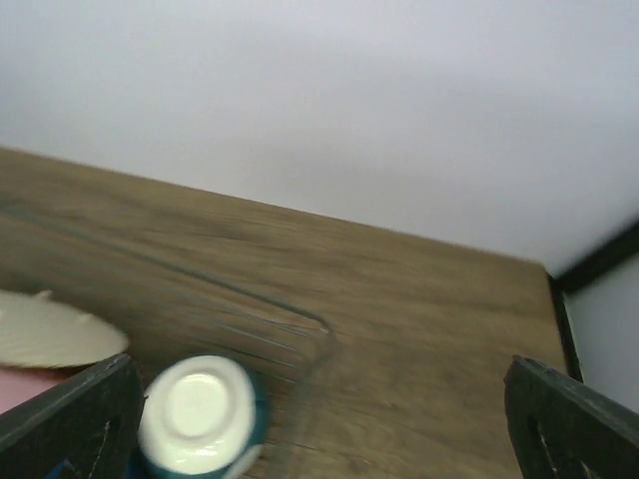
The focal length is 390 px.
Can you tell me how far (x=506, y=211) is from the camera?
0.49 metres

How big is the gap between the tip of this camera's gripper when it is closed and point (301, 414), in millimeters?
335

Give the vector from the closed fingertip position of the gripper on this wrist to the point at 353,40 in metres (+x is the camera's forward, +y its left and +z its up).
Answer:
(0.245, -0.030, 0.210)

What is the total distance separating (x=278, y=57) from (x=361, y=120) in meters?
0.10

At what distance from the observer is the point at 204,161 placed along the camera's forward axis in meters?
0.50

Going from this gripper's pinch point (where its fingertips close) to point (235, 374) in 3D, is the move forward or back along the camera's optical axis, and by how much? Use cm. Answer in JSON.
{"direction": "forward", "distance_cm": 24.4}

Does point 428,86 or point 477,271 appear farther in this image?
point 477,271

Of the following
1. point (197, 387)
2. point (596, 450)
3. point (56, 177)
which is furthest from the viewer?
point (56, 177)

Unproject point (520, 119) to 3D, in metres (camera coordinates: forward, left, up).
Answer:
(0.379, -0.200, 0.118)

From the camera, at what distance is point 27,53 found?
40.1cm

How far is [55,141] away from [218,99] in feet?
0.85

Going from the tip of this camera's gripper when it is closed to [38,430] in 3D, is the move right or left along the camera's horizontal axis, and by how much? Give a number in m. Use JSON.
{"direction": "left", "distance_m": 0.046}

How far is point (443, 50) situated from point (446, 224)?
9.74 inches

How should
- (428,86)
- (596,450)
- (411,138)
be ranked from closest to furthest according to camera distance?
(596,450) → (428,86) → (411,138)

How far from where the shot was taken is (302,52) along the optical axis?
35.6 centimetres

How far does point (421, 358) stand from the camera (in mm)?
448

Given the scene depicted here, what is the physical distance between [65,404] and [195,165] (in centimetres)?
46.9

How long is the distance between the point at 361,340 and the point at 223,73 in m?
0.33

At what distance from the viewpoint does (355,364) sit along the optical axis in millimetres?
434

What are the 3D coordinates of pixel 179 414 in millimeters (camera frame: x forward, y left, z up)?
(310, 111, -140)

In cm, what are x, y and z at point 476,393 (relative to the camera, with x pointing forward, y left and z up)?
(43.2, -17.8, -17.3)

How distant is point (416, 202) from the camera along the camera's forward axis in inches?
19.67

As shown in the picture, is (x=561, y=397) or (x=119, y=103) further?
(x=119, y=103)

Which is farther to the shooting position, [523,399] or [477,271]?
[477,271]

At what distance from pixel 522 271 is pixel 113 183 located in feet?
1.89

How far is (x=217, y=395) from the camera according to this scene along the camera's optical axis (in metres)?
0.32

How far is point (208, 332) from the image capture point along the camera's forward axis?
0.43 meters
